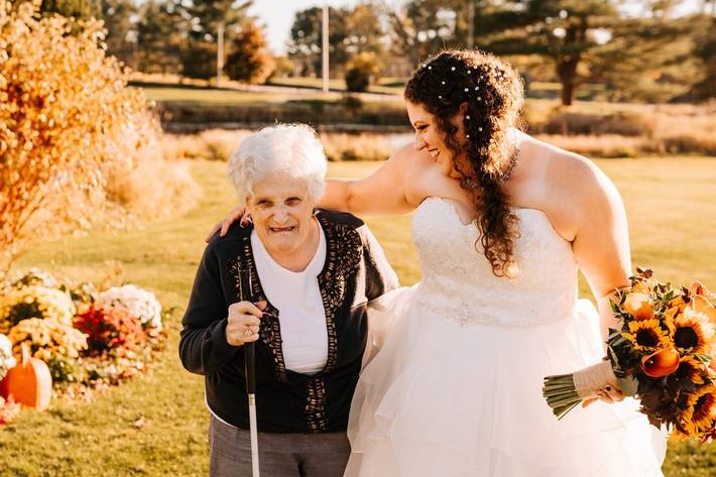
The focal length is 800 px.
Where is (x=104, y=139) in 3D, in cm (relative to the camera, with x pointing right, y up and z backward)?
(-209, 81, -654)

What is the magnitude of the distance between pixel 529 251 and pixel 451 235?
0.26 meters

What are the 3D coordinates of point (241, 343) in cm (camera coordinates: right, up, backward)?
(-35, -31, -238)

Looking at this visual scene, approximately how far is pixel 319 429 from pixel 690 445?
350cm

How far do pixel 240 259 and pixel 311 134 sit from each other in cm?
48

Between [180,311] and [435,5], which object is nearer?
[180,311]

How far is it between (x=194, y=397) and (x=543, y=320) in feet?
11.9

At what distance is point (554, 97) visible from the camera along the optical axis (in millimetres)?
52013

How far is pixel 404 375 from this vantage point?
279cm

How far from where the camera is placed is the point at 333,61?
5944 cm

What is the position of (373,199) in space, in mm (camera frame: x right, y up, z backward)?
(63, 158, -3207)

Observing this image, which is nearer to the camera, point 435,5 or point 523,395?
point 523,395

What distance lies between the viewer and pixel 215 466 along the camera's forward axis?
276cm

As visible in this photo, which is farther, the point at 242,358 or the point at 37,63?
the point at 37,63

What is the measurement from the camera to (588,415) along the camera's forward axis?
264 cm

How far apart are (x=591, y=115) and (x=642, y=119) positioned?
2.67 metres

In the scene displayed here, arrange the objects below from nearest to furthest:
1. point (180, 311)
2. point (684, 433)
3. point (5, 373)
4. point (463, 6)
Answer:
point (684, 433) → point (5, 373) → point (180, 311) → point (463, 6)

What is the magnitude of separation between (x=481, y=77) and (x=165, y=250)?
8587 millimetres

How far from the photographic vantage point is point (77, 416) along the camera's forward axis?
529 cm

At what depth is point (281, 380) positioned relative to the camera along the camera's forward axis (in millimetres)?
2606

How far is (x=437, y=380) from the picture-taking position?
2.74 meters

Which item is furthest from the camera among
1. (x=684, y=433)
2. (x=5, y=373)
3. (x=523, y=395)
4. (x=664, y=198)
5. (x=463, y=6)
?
(x=463, y=6)

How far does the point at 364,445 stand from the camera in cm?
276
